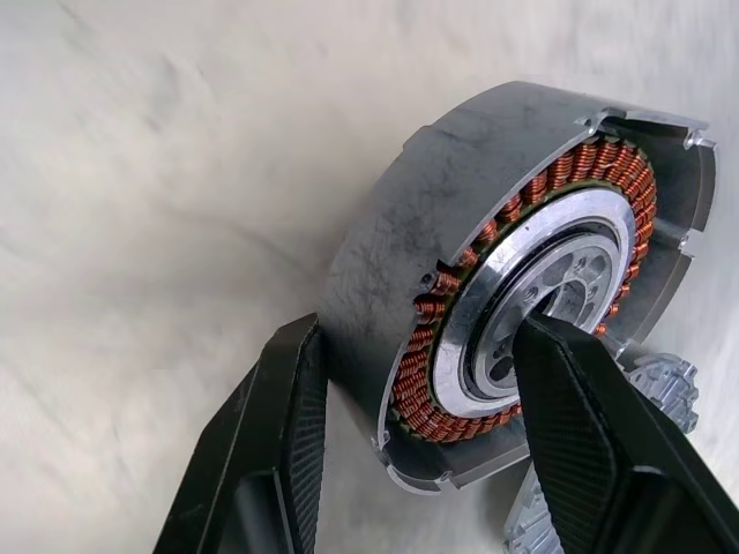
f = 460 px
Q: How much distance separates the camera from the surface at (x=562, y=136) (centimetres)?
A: 7.3 cm
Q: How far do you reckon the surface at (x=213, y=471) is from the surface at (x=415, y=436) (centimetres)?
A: 6.4 cm
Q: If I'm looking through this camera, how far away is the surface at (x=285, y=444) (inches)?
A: 2.5 in
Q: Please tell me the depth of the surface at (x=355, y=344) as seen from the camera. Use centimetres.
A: 8.4 cm
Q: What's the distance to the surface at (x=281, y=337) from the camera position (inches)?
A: 3.3 in
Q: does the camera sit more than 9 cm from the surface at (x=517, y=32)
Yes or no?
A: yes
